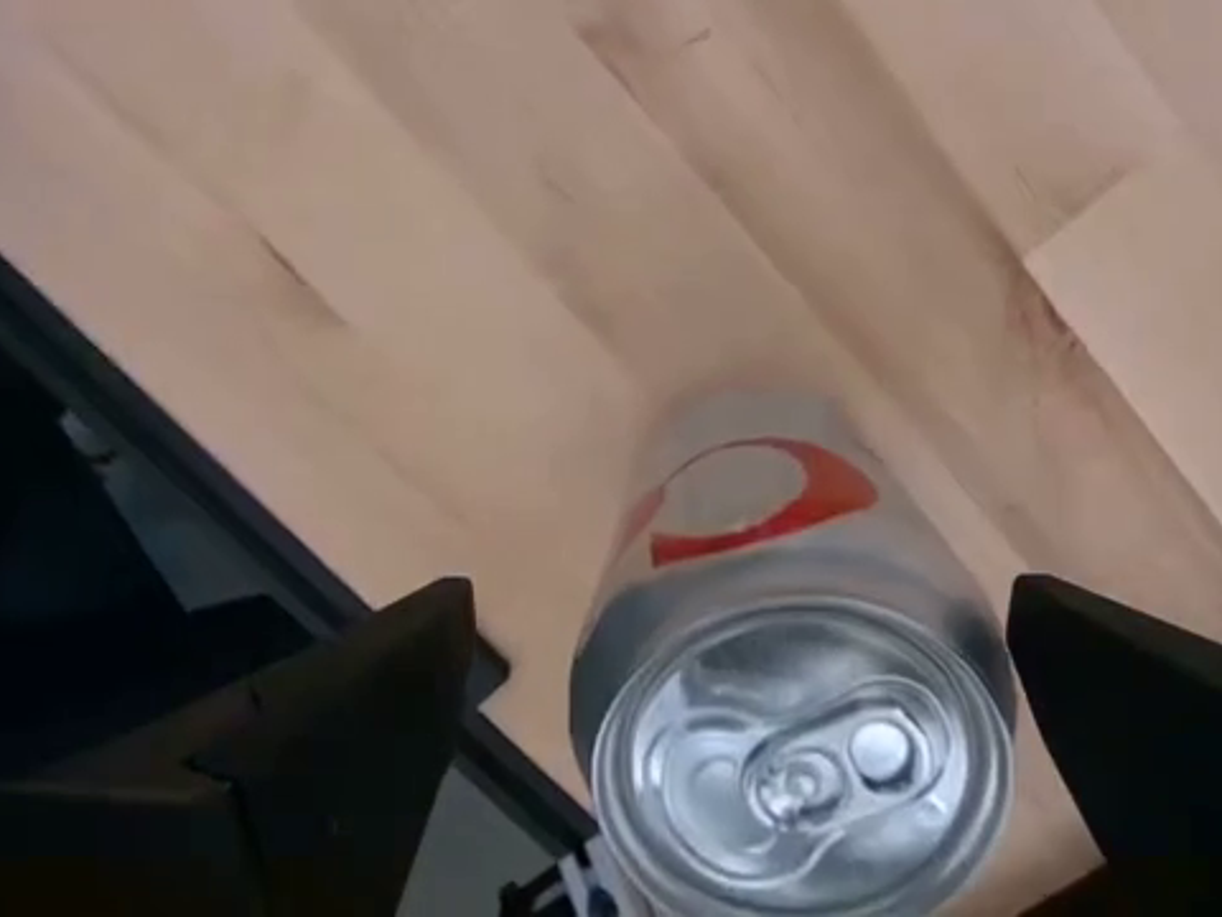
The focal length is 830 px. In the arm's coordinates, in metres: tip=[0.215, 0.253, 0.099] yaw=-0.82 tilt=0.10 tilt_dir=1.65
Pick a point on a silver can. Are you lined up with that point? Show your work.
Silver can: pixel (795, 683)
Where the gripper would land: (752, 603)
Offset right in the picture ~ 0.004 m
Offset up in the picture ~ -0.003 m
Picture right, in the arm's axes = (cos(yaw), sin(yaw)) = (cos(-0.82), sin(-0.82)) = (0.682, -0.731)
Picture up, in the arm's axes = (-sin(yaw), cos(yaw)) = (0.731, 0.682)
Move = offset right * picture right + offset up * picture up = 0.004 * (0.682, -0.731) + (-0.003) * (0.731, 0.682) = (0.001, -0.005) m
Goal = tip + move = (0.215, 0.253) + (0.001, -0.005) = (0.216, 0.248) m
Length of the move = sqrt(0.001**2 + (-0.005)**2) = 0.005 m
Lined up (within 0.02 m)? 0.005 < 0.02, so yes
